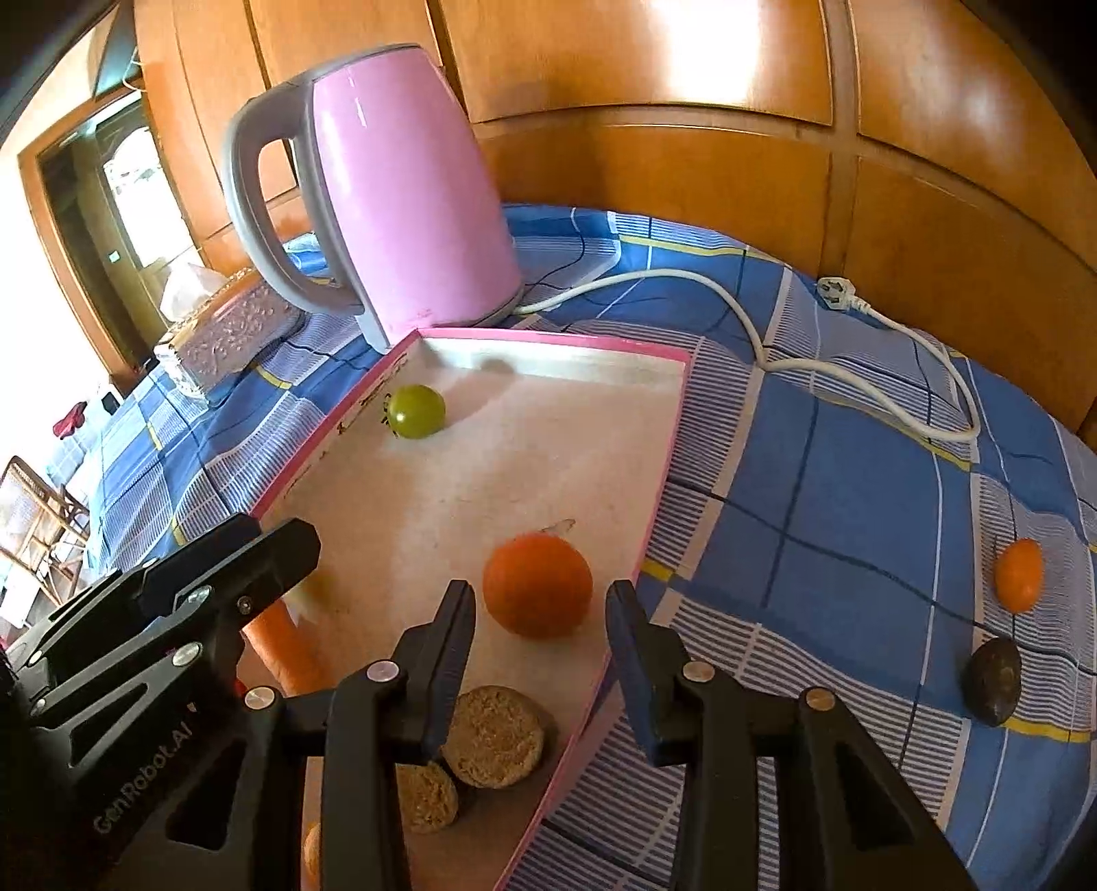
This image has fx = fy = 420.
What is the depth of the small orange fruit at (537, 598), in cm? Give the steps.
Real span ≈ 3.6 cm
Endpoints: (537, 532), (537, 638)
Apparent span = 638 - 532 = 106 px
Distance = focal length · real span / apparent span = 420 · 3.6 / 106 = 14.3 cm
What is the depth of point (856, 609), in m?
0.136
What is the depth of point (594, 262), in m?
0.355
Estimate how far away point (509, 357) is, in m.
0.252
